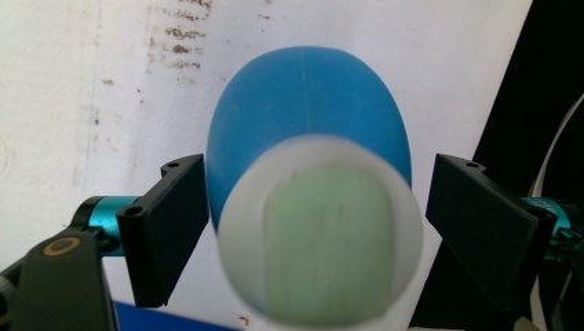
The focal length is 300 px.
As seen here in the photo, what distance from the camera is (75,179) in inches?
9.37

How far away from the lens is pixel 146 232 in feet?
0.233

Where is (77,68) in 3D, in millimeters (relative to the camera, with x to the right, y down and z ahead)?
(-159, -72, 219)

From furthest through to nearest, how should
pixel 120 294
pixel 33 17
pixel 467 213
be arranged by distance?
pixel 120 294
pixel 33 17
pixel 467 213

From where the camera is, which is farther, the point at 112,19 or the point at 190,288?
the point at 190,288

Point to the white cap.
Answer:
(320, 231)

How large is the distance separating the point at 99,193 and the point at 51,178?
0.039 meters

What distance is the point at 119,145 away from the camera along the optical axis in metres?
0.232

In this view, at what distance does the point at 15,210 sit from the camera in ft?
0.799

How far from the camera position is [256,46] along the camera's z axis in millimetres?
220

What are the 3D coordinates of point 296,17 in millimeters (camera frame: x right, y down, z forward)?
(3, -109, 220)

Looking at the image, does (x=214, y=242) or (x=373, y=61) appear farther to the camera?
(x=214, y=242)

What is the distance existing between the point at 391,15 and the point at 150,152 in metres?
0.211

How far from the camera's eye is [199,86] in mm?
223

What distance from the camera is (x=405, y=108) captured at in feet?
0.750

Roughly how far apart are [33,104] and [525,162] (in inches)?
17.67

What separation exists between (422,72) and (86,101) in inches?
10.08

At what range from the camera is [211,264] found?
0.833ft
